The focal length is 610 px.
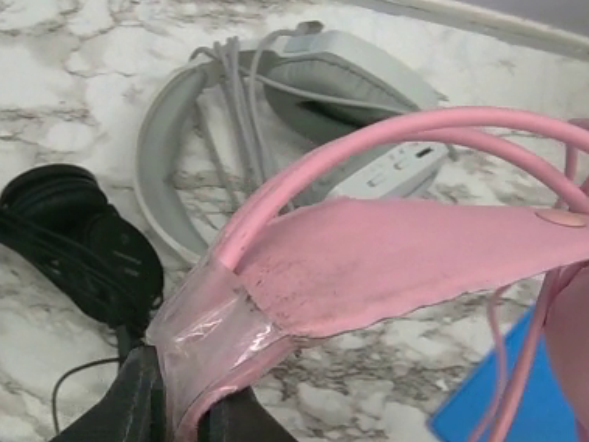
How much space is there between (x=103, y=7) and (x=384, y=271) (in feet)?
1.514

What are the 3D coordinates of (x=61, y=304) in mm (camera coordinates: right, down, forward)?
(-160, 57, 401)

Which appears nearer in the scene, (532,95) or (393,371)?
(393,371)

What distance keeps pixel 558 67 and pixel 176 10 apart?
326 mm

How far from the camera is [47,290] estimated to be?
40.3cm

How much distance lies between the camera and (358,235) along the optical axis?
0.443ft

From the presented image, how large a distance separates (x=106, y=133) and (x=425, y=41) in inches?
10.96

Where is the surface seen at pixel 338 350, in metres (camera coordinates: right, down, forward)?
(0.030, 0.090, 0.422)

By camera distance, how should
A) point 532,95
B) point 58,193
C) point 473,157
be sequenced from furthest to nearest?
point 532,95 > point 473,157 > point 58,193

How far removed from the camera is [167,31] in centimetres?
50.9

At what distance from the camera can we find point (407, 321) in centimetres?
44.0

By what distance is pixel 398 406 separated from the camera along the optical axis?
413 millimetres

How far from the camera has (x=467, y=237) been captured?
13.8 centimetres

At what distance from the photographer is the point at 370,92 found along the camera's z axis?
1.332ft

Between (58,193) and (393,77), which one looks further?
(393,77)

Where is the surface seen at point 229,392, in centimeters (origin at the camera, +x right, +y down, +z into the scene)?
(-1.2, 3.1, 10.7)

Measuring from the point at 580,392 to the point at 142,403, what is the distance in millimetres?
155

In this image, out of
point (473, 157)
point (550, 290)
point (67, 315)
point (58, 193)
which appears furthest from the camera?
point (473, 157)

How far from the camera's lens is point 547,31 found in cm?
57.5

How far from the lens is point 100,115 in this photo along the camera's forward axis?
0.466m

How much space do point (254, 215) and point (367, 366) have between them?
12.06 inches

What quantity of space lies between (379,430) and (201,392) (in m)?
0.324

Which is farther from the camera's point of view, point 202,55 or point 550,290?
point 202,55
